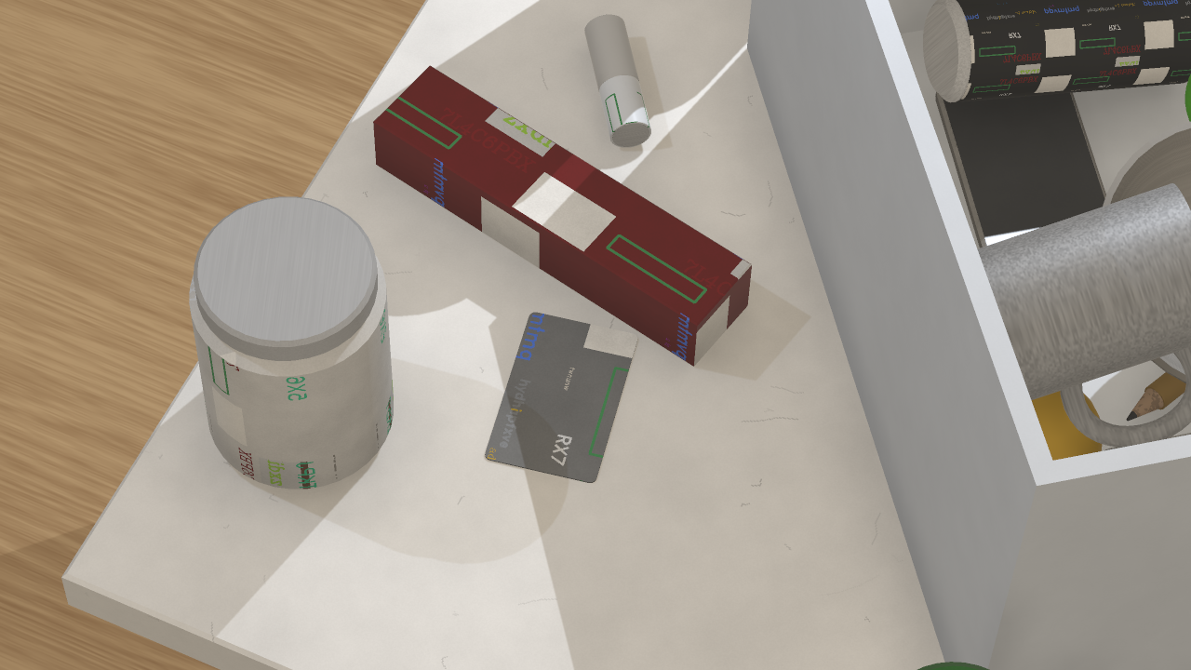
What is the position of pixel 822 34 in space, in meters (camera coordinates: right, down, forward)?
(0.104, -0.137, 1.440)

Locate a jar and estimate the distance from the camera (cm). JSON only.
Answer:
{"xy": [293, 342], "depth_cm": 136.3}

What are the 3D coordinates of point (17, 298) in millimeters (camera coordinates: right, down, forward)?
(-413, -26, 2248)

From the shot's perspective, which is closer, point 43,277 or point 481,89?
point 481,89

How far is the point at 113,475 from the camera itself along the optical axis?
2.169m

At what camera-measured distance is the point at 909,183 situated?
132.9cm

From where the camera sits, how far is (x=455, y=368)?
150.2cm

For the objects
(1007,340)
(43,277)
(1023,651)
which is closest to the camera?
(1007,340)

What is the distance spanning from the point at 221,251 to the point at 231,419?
8.3 centimetres

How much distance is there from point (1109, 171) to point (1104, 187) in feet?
0.055

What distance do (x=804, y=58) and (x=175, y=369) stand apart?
0.846 m

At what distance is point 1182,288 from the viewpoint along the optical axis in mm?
1358

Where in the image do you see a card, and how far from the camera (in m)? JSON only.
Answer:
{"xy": [561, 397], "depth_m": 1.493}

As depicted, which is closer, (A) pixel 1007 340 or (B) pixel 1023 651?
(A) pixel 1007 340

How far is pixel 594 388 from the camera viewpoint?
1.497m

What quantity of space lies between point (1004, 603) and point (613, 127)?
14.82 inches

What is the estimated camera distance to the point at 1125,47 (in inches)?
61.07

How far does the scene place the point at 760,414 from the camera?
1.491 metres

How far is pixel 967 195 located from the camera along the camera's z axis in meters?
1.552
